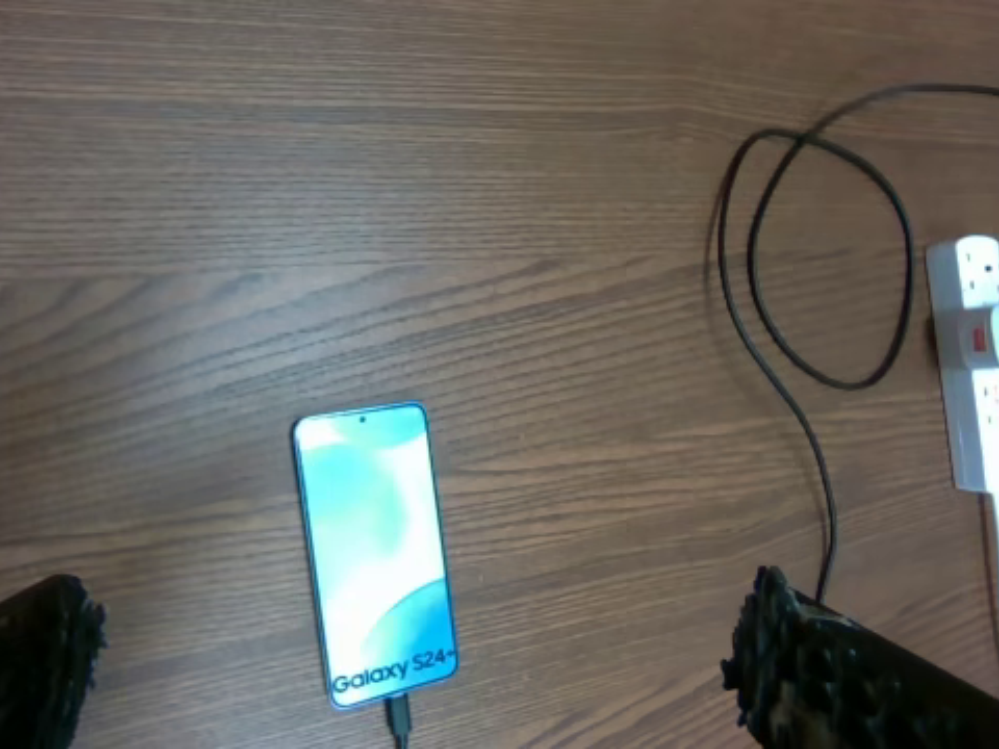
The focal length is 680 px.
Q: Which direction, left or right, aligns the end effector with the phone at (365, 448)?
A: left
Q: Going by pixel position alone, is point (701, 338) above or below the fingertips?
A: above
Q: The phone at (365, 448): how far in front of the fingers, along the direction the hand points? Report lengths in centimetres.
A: 24.3
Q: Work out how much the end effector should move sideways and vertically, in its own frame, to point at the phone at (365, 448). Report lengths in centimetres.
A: left 3.4, then down 12.6
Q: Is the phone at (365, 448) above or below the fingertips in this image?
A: above
